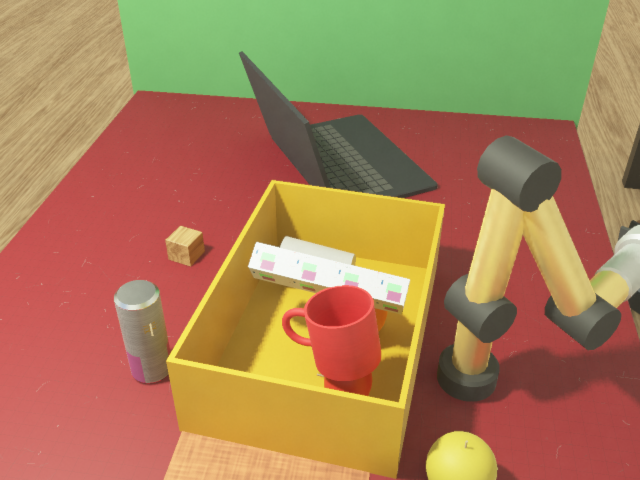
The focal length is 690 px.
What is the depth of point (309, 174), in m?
1.21
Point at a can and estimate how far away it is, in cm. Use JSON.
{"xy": [143, 330], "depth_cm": 82.2}
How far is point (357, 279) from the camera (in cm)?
85.4
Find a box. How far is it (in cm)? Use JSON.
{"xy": [326, 275], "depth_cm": 85.8}
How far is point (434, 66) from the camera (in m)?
1.44
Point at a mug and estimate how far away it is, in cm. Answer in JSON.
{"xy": [339, 343], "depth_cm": 76.6}
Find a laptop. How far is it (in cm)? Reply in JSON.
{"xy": [339, 146], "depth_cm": 134.3}
